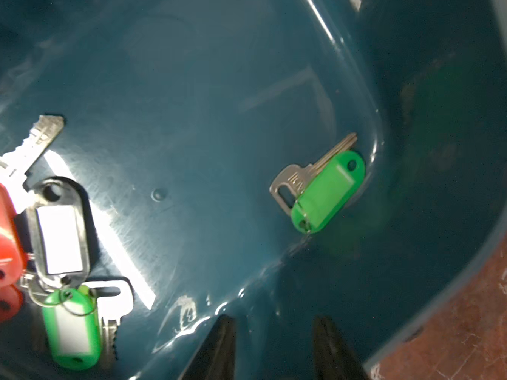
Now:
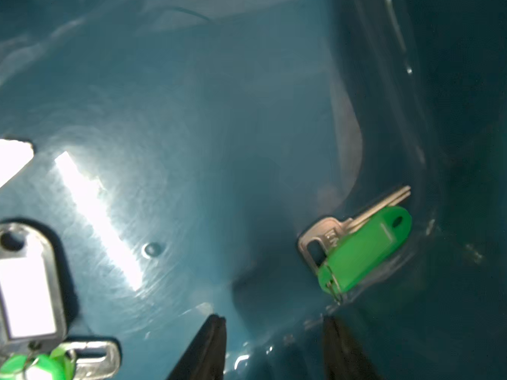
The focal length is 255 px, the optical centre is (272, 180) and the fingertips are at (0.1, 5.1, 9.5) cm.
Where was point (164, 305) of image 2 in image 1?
[171, 244]
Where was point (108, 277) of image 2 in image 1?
[127, 221]
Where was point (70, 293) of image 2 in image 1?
[93, 237]
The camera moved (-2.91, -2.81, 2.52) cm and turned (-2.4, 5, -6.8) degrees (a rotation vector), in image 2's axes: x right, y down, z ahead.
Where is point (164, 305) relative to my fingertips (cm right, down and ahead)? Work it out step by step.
In image 1: (171, 244)
Lens distortion: small
Corrected for the turn = (171, 244) rotated by (2.4, -5, 6.8) degrees = (139, 221)
Parallax in y = 221 - 305 = -84 px
Pixels from centre = 221 - 180 = 41 px
Depth = (focal length · move down - pixels from centre · move ahead) / parallax = (255 · (-2.81) - 41 · 2.52) / (-84) = (-716.55 - 103.32) / (-84) = -819.87 / (-84) = 9.8 cm
Right of the camera ≈ -4.1 cm
Down from the camera ≈ 4.5 cm
Offset = (right, down, depth) - fingertips = (-4.1, 4.5, 9.8) - (0.1, 5.1, 9.5) = (-4.2, -0.6, 0.3) cm
Would closing now pinch that exact spot? maybe
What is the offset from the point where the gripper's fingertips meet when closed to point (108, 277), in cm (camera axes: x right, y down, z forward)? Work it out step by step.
In image 1: (127, 221)
Lens distortion: small
Corrected for the turn = (127, 221) rotated by (2.4, -5, 6.8) degrees = (93, 192)
Parallax in y = 192 - 277 = -85 px
Pixels from centre = 192 - 180 = 12 px
Depth = (focal length · move down - pixels from centre · move ahead) / parallax = (255 · (-2.81) - 12 · 2.52) / (-85) = (-716.55 - 30.24) / (-85) = -746.79 / (-85) = 8.8 cm
Right of the camera ≈ -5.7 cm
Down from the camera ≈ 3.1 cm
Offset = (right, down, depth) - fingertips = (-5.7, 3.1, 8.8) - (0.1, 5.1, 9.5) = (-5.8, -2.0, -0.7) cm
Would closing now pinch that exact spot? no
